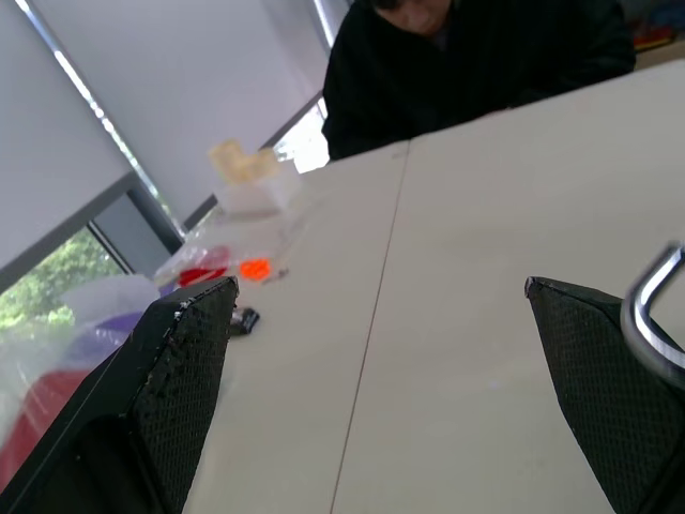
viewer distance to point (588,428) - 7.6 cm
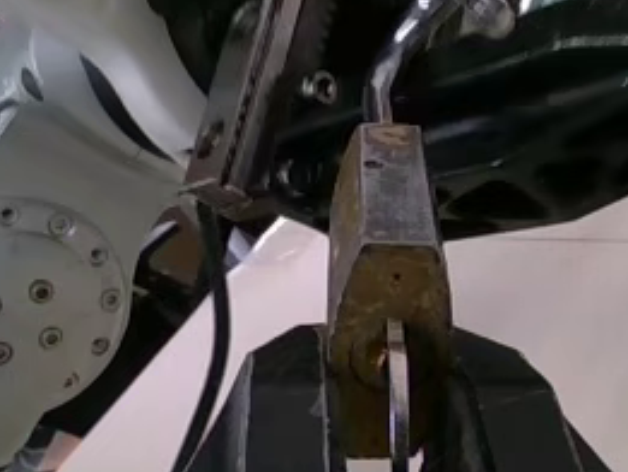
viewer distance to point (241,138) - 13.4 cm
